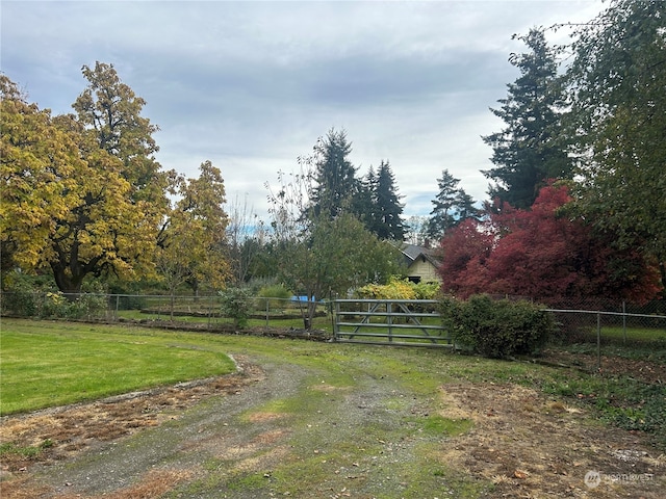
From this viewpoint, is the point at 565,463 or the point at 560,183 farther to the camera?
the point at 560,183

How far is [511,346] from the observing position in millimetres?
10805

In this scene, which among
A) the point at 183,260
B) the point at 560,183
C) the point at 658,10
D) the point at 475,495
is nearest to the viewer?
the point at 475,495

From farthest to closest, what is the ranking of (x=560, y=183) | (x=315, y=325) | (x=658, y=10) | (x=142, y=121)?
(x=142, y=121)
(x=315, y=325)
(x=560, y=183)
(x=658, y=10)

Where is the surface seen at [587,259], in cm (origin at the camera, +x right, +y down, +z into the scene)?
(779, 30, 1393)

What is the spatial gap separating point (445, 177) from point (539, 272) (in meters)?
50.0

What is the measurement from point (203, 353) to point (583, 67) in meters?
10.2

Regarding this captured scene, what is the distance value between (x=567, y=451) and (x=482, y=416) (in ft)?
4.55

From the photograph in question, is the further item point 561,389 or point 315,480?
point 561,389

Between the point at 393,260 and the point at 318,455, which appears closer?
the point at 318,455

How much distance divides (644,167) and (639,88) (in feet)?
5.32

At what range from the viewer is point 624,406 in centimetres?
669

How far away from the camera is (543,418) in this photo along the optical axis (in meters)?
6.14

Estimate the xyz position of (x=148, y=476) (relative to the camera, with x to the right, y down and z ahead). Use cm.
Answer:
(-168, 207, 414)

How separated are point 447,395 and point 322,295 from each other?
10972mm

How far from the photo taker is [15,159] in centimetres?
1897

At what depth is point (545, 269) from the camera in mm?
13703

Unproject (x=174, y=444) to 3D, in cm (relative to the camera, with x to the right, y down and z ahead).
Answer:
(-175, 215, 501)

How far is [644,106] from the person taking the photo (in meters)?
7.42

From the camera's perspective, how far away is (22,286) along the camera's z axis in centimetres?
2253

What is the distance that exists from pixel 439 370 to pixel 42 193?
59.9 ft

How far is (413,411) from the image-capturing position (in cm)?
643

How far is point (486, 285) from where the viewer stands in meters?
15.2
